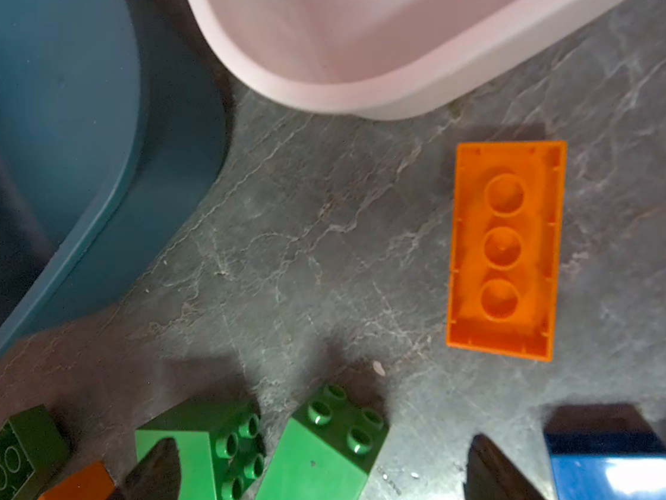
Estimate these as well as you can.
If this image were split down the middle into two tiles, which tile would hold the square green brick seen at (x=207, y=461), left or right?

left

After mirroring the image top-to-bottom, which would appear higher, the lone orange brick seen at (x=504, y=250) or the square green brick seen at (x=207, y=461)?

the square green brick

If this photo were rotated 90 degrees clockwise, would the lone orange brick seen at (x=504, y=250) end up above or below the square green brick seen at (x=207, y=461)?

below

